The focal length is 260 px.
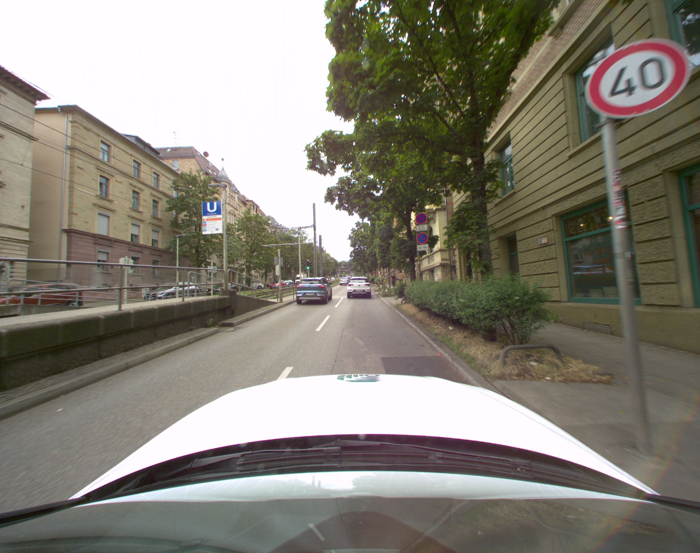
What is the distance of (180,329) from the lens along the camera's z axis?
21.4 ft

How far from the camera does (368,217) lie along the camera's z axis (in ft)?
42.1

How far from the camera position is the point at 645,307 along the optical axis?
4.85 meters

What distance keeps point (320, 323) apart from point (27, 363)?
6182mm

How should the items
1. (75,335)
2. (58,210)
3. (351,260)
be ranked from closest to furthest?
(75,335), (58,210), (351,260)

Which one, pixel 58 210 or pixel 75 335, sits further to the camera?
pixel 58 210

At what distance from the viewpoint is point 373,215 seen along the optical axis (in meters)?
12.7

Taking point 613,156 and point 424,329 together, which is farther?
point 424,329

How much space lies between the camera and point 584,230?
6424 mm

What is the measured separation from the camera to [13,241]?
690 inches

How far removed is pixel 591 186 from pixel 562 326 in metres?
3.25

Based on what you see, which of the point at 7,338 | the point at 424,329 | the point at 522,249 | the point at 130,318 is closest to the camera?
the point at 7,338

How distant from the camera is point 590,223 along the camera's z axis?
253 inches

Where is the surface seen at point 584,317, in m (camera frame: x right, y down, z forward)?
(5.37, 0.98, 6.14)

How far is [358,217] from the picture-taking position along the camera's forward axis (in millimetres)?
11372

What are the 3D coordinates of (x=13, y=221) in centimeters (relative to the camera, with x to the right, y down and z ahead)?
(-2314, -356, 1778)

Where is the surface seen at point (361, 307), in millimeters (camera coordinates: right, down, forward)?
(328, 1626, 13343)

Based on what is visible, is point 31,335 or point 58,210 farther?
point 58,210

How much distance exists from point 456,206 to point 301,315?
7400mm

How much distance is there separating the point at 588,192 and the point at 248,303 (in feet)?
36.4

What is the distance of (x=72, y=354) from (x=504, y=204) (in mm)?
11705

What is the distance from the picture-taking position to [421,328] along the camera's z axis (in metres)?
6.98

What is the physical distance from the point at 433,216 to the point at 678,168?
13426 millimetres
